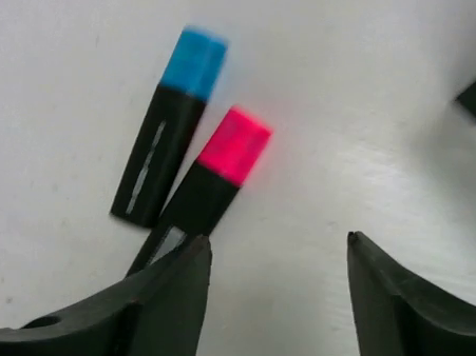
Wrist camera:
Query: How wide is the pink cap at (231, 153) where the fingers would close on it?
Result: About 2.5 centimetres
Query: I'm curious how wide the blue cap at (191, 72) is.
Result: About 2.5 centimetres
